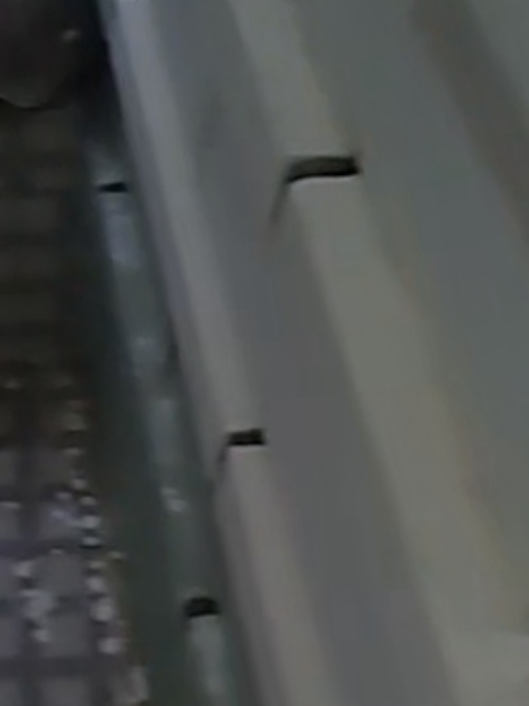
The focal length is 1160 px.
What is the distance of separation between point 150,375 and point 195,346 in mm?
282

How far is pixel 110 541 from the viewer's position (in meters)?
1.73

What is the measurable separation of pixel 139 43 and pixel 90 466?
0.71 meters

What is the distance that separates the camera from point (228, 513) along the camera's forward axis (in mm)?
941

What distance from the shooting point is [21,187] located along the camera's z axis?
1.60 meters

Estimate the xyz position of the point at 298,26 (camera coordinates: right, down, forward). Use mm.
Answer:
(21, -220, 826)

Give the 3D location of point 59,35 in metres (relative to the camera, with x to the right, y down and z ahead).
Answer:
(-0.248, -0.380, 1.426)

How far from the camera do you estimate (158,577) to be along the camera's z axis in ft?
5.56

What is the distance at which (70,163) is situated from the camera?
1.55m

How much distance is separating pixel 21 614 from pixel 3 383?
1.424 ft

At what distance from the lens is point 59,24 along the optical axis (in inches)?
56.06

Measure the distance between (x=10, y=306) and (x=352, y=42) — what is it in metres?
1.12

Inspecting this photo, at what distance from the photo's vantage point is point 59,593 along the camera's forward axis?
1665 mm

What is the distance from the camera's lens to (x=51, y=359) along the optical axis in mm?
1892

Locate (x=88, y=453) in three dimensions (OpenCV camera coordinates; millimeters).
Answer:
(-276, 157, 1810)

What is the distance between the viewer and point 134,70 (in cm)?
125.8

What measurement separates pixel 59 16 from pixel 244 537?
2.535 feet
